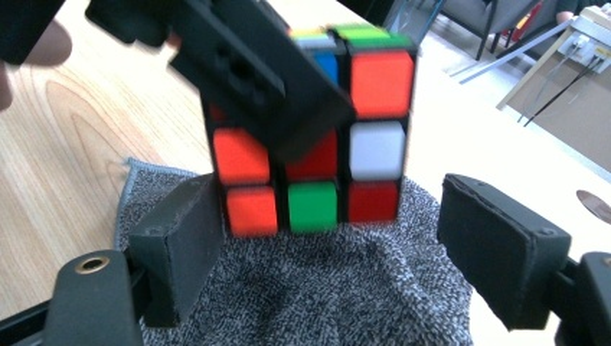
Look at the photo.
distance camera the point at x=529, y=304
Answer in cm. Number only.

6.3

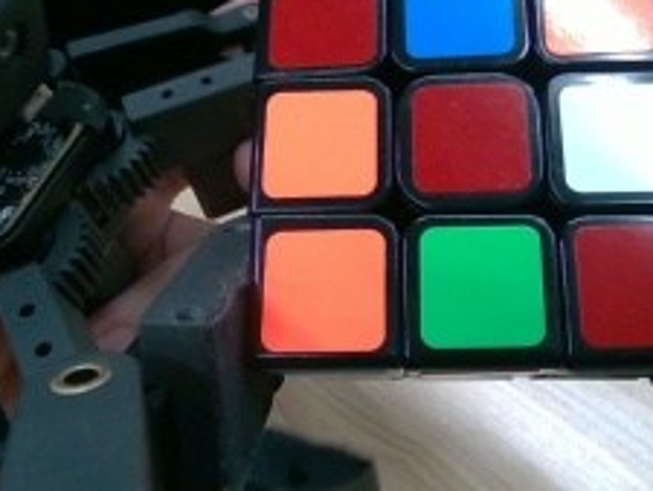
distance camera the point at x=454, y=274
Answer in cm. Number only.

7.8

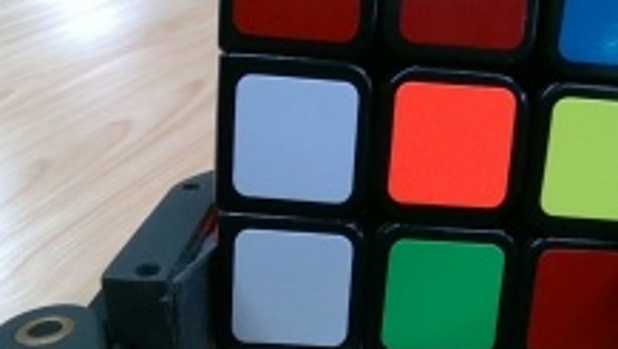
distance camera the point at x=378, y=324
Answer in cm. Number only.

8.4

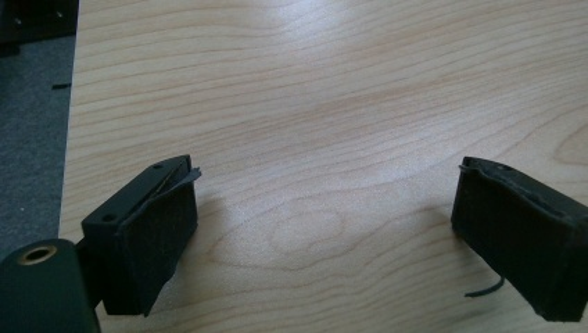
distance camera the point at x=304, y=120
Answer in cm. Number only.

11.9

